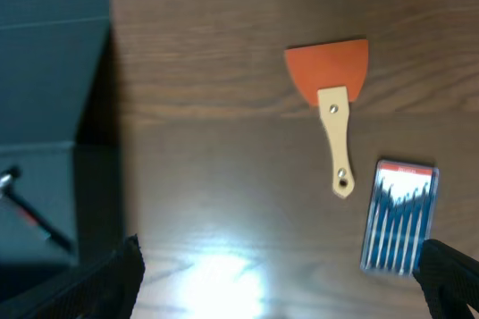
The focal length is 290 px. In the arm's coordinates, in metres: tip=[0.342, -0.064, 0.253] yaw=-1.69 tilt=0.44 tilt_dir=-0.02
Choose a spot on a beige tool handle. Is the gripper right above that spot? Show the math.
Beige tool handle: pixel (332, 96)
Spot straight below the gripper: (288, 188)
Offset right in the image ≈ 0.050 m
Offset up in the image ≈ 0.109 m
Image right, in the arm's axes = (cos(yaw), sin(yaw)) = (cos(-1.69), sin(-1.69)) = (-0.119, -0.993)
Image up, in the arm's axes = (-sin(yaw), cos(yaw)) = (0.993, -0.119)
Move = offset right × image right + offset up × image up = 0.050 × (-0.119, -0.993) + 0.109 × (0.993, -0.119) = (0.102, -0.063) m
Goal = tip + move = (0.342, -0.064) + (0.102, -0.063) = (0.444, -0.127) m
Length of the move = √(0.102² + (-0.063)²) = 0.120 m
Lined up (within 0.02 m)? 0.120 ≥ 0.02, so no
